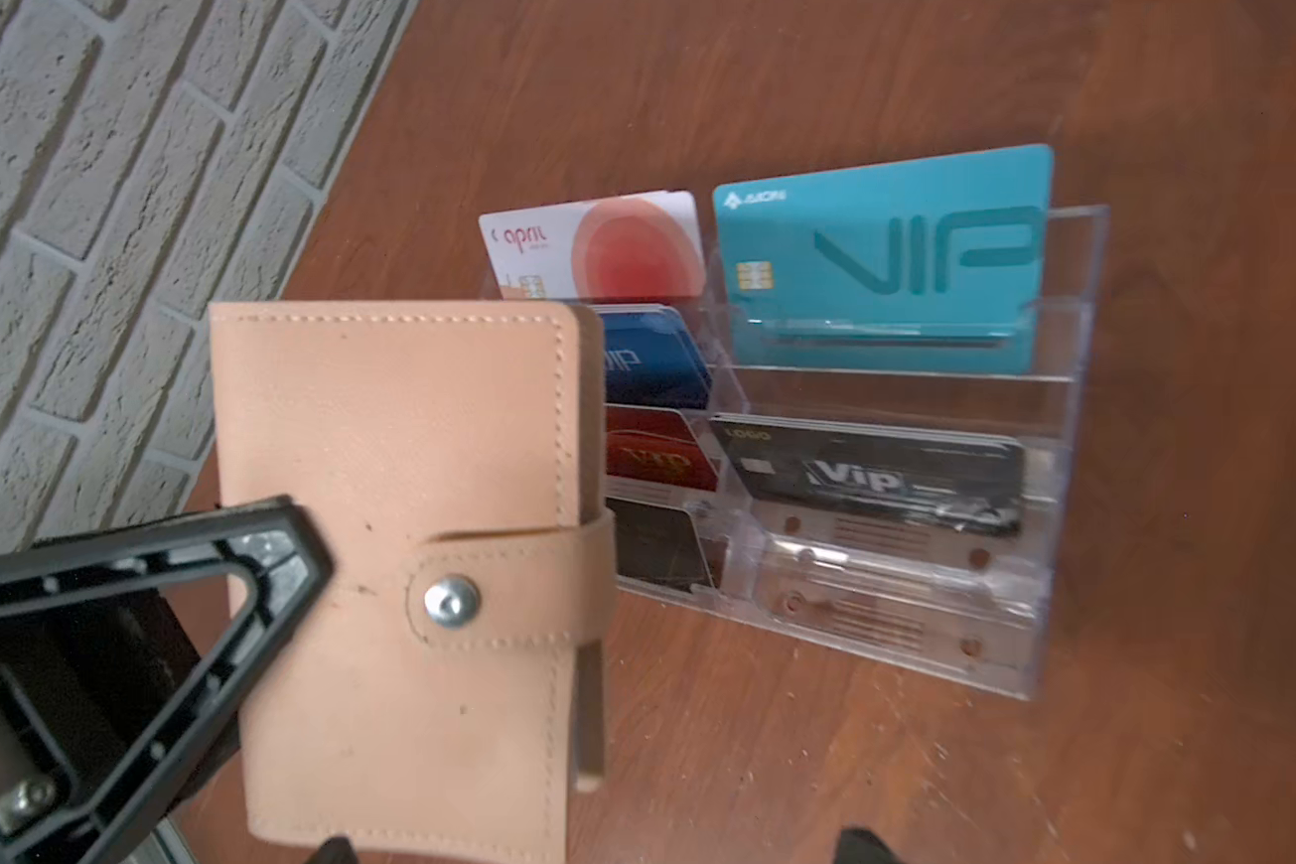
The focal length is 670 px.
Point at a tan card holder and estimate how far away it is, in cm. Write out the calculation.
Position in the image: (412, 414)
Endpoints: (403, 302), (435, 854)
Apparent span = √((435 - 403)² + (854 - 302)²) = 553 px
Real span ≈ 10.2 cm
Distance from the camera = focal length · real span / apparent span = 670 · 10.2 / 553 = 12.4 cm
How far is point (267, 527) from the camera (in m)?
0.130
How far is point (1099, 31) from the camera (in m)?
0.265
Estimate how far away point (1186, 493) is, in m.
0.211
